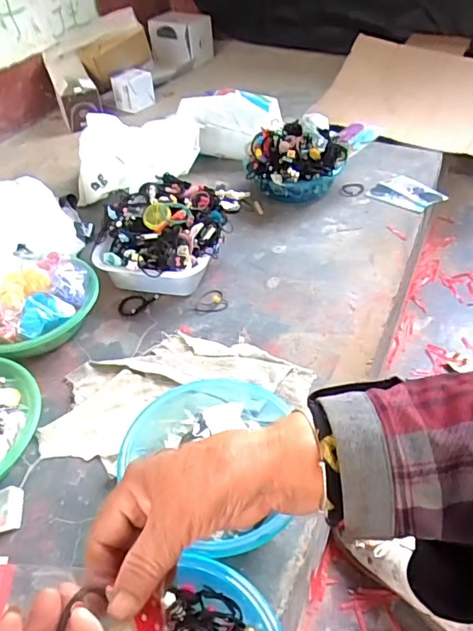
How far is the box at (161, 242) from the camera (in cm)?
96.6
